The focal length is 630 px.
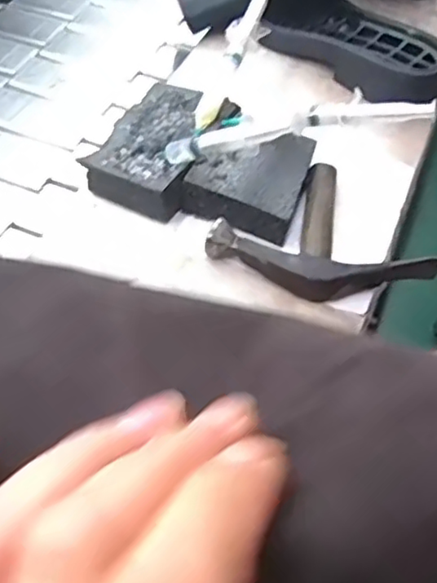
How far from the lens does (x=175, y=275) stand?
0.478 meters

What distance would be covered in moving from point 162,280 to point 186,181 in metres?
0.079

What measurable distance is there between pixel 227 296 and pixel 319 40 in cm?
29.8

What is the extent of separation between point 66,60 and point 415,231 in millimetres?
1134

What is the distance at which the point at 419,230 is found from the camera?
163.0cm

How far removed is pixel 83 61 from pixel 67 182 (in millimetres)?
203

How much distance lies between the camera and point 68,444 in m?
0.138

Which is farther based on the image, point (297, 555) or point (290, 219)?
point (290, 219)

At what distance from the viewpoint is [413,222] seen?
5.369 feet

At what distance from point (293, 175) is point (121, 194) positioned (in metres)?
0.136

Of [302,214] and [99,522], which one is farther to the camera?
[302,214]

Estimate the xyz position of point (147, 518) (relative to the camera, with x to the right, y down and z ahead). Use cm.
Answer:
(-1.3, 4.2, 11.8)

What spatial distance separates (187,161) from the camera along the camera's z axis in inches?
19.29

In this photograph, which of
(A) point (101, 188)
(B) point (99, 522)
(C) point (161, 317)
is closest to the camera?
(B) point (99, 522)

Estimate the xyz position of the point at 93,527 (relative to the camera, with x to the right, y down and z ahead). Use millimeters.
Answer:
(-22, 42, 113)

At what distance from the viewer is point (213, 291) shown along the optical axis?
46.8 centimetres

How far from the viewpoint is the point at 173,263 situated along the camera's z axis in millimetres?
485

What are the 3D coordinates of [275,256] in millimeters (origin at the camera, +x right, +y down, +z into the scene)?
(41, -25, 457)

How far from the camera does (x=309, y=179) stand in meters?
0.518

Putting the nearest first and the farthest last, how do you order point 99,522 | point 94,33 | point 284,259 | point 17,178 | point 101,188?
point 99,522 < point 284,259 < point 101,188 < point 17,178 < point 94,33

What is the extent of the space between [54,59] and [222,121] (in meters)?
0.305

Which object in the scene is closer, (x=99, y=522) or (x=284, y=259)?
(x=99, y=522)

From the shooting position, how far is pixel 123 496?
0.120 m
